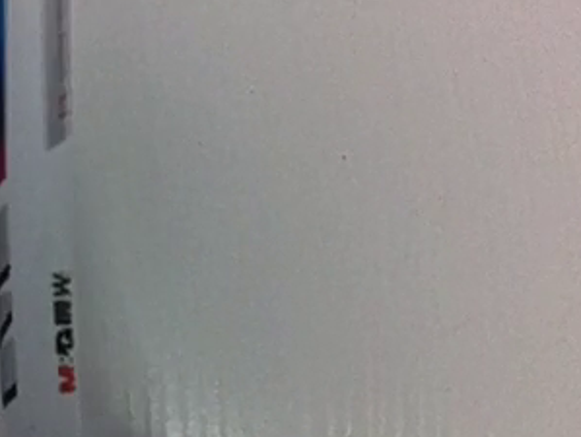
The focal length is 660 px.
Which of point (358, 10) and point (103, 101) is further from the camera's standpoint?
point (358, 10)

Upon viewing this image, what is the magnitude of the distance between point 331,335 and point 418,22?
79 millimetres

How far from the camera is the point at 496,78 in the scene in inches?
6.55

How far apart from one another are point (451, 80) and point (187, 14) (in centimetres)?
6.7

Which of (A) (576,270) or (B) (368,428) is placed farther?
(A) (576,270)

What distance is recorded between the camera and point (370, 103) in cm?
15.0

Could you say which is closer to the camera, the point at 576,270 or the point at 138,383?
the point at 138,383

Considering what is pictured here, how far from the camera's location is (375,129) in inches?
5.90

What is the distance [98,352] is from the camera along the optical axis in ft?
0.397

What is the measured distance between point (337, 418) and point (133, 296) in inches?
2.04

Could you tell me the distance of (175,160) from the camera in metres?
0.131

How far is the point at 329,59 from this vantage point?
147 millimetres

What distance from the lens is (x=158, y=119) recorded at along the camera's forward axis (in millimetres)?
131

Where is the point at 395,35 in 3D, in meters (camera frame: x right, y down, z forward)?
(0.026, -0.044, 0.155)

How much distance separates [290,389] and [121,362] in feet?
0.119

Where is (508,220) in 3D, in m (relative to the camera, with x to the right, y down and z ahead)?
(0.055, 0.000, 0.163)

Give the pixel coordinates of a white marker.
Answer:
(32, 315)

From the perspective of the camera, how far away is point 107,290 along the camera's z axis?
123 mm
